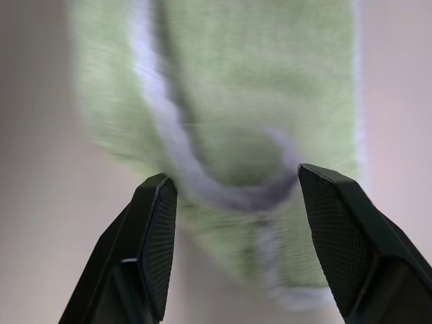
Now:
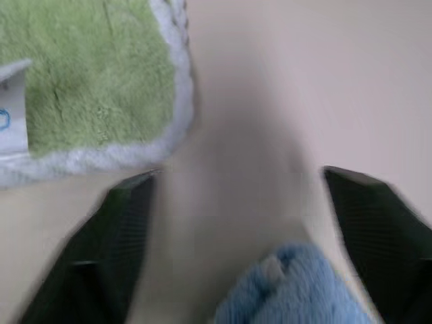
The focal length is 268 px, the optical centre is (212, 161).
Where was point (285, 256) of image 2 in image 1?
on the gripper
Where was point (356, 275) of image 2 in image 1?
on the gripper
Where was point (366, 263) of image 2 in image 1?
on the gripper
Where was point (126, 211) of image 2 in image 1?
on the gripper
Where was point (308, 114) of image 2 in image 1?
out of view
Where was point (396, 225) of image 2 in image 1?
on the gripper
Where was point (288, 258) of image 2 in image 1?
on the gripper
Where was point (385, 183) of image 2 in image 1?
on the gripper
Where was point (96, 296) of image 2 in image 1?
on the gripper
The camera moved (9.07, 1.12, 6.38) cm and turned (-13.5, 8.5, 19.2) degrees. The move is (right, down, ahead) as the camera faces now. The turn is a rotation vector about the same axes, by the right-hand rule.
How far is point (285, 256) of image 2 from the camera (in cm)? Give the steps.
Same point in image 1: it moves with the camera, so can't triangulate
Estimated depth ≈ 9.2 cm
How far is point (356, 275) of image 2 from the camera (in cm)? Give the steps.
Same point in image 1: it moves with the camera, so can't triangulate
Estimated depth ≈ 7.7 cm
